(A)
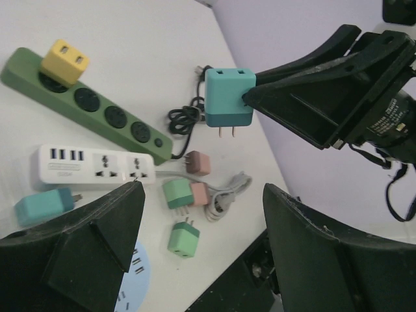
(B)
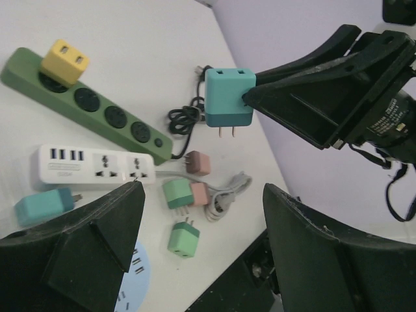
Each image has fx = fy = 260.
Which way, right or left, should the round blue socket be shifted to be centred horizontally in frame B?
right
